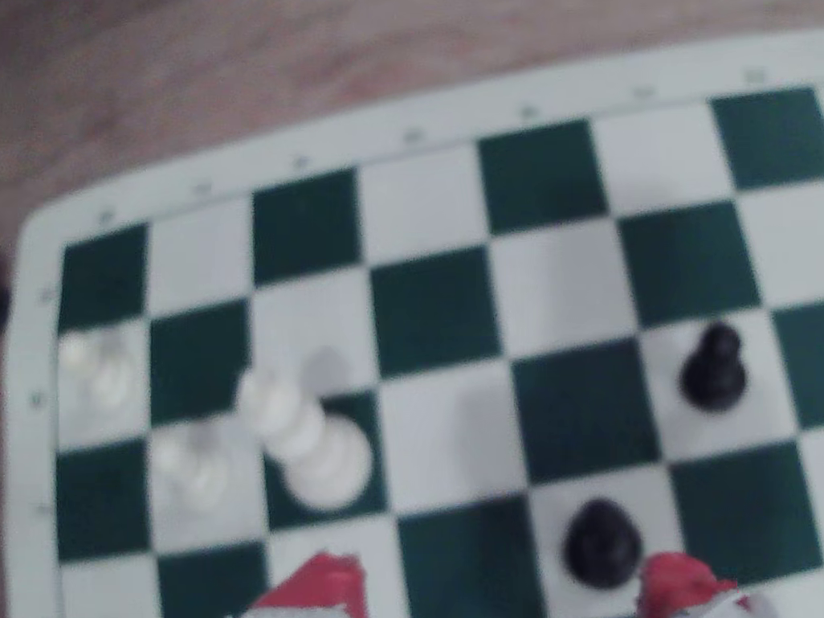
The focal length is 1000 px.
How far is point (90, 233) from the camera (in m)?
0.309
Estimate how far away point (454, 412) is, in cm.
27.4
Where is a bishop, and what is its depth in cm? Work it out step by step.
Location: (601, 543)
Edges: (583, 584), (622, 507)
Size in the image = √((622 − 583)² + (584 − 507)²) = 86 px
True size ≈ 2.2 cm
Depth = focal length × true size / size in the image = 1000 × 2.2 / 86 = 25.6 cm
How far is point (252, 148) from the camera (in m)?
0.315
